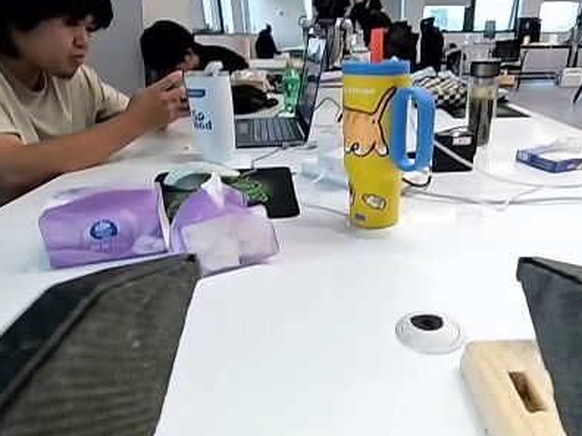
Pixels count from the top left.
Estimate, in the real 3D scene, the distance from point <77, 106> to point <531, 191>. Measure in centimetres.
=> The distance is about 101.9 centimetres.
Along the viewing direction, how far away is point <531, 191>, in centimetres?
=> About 66.8 centimetres from the camera.
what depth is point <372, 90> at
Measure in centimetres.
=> 51.2 centimetres.
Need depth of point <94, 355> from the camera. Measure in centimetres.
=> 6.7 centimetres.
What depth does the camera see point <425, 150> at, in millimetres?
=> About 504 millimetres.
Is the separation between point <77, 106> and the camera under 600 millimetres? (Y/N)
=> N
